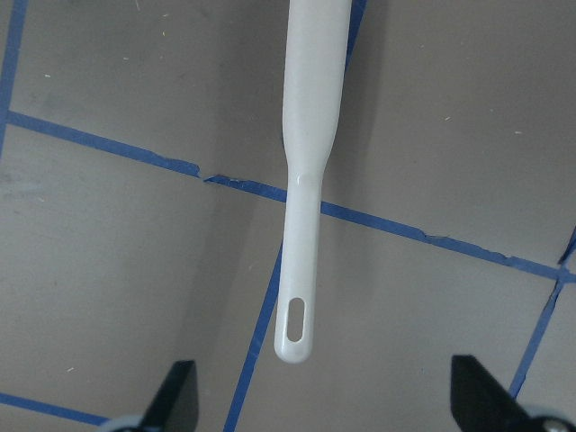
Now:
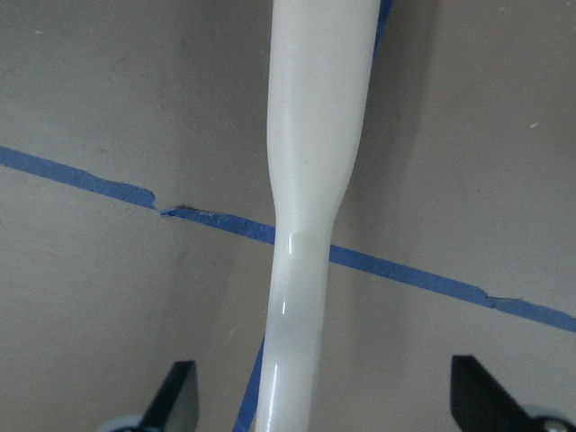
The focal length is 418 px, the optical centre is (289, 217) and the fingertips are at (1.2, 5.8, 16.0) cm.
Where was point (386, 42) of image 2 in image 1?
[352, 66]
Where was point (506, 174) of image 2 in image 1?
[431, 150]
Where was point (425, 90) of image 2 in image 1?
[377, 96]
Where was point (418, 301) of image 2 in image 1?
[380, 240]
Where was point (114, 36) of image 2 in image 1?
[176, 61]
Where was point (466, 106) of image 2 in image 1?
[404, 106]
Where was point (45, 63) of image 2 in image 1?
[129, 78]
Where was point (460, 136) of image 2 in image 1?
[401, 125]
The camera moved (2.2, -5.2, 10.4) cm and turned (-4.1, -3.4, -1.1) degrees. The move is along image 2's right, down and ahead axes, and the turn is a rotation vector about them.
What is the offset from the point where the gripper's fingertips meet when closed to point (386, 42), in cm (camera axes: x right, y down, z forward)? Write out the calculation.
In image 1: (352, 66)
Lens distortion: small, but the point shifts too little to triangulate reliably
Depth ~ 20.0 cm
Right of the camera = (x - centre x) * depth / focal length = (386 - 289) * 20.0 / 418 = 4.6 cm
Down from the camera = (y - centre y) * depth / focal length = (42 - 217) * 20.0 / 418 = -8.4 cm
Offset = (right, down, depth) - fingertips = (4.6, -8.4, 20.0) - (1.2, 5.8, 16.0) = (3.4, -14.2, 4.0) cm
Between the fingers? no
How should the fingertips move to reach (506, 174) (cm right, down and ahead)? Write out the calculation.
In image 1: (431, 150)
Lens distortion: small
Without the rotation = (431, 150) rotated by (4.1, 3.4, 1.1) degrees = (463, 120)
Shift in y = 120 - 174 = -54 px
Pixels from centre = 120 - 217 = -97 px
Depth = (focal length * move down - pixels from centre * move ahead) / shift = (418 * (-5.2) - (-97) * 10.4) / (-54) = (-2173.6 - (-1008.8)) / (-54) = -1164.8 / (-54) = 21.6 cm
Right of the camera = (x - centre x) * depth / focal length = (506 - 289) * 21.6 / 418 = 11.2 cm
Down from the camera = (y - centre y) * depth / focal length = (174 - 217) * 21.6 / 418 = -2.2 cm
Offset = (right, down, depth) - fingertips = (11.2, -2.2, 21.6) - (1.2, 5.8, 16.0) = (10.0, -8.0, 5.6) cm
Between the fingers? no
